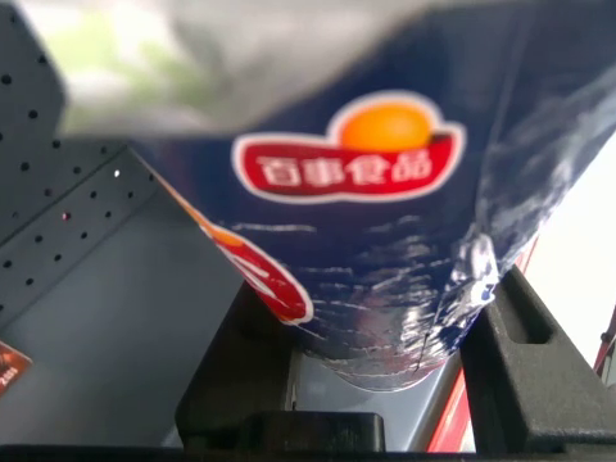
From the camera, how far is pixel (112, 410)? -> approximately 28.0 cm
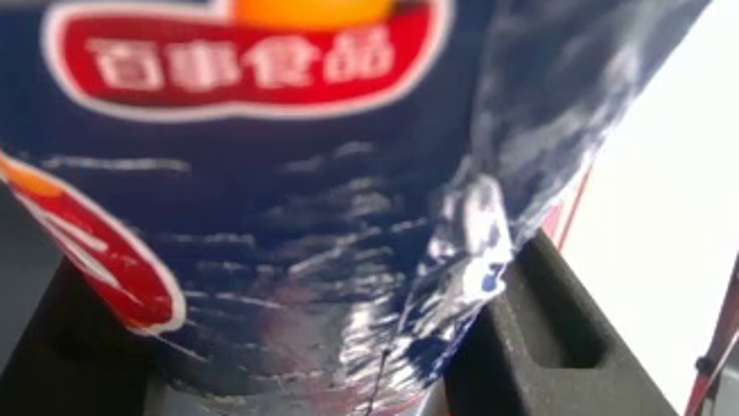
From the camera, how far is pixel (706, 317)? -> approximately 53.3 cm
